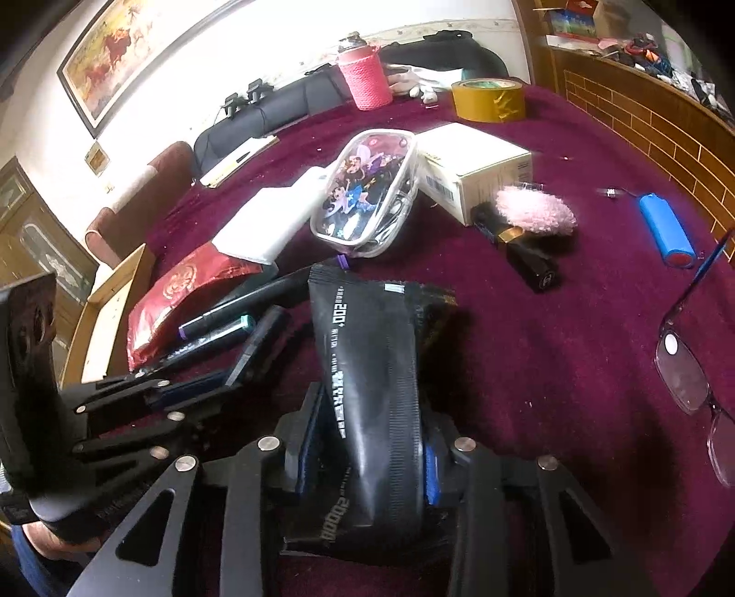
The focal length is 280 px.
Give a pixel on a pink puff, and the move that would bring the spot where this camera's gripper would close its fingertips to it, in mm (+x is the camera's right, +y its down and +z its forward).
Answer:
[537,211], offset (103, -99, 7)

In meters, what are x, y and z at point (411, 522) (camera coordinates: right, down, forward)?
(0.015, 0.063, 0.069)

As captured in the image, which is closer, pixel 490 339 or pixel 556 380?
pixel 556 380

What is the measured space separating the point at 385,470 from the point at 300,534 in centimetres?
3.6

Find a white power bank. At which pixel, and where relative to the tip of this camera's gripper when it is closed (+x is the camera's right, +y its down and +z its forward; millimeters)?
[271,220], offset (-66, -105, 56)

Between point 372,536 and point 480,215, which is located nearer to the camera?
point 372,536

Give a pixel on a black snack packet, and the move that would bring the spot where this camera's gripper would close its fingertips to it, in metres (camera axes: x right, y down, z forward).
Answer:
(367, 331), offset (0.001, -0.031, -0.026)

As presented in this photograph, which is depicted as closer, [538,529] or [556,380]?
[538,529]

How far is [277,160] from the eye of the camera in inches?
17.56

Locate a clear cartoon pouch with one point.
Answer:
[362, 197]

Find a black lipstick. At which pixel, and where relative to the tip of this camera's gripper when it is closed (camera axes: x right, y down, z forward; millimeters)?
(528, 256), offset (96, -72, 13)

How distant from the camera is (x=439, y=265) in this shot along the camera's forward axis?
179 mm

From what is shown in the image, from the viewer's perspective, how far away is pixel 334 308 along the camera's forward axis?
0.373ft

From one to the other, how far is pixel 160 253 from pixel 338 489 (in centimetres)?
52.8

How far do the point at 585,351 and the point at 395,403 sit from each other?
4.35 inches

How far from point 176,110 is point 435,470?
7.432 feet

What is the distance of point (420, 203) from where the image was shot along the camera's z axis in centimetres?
22.4

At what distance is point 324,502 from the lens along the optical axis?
0.254ft

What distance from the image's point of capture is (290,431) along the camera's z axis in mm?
83

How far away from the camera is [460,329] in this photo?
0.148 m

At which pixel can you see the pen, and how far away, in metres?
[242,326], 0.192 metres

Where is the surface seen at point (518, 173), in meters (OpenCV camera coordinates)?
(0.113, -0.105, 0.163)

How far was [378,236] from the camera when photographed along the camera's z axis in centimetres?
17.0
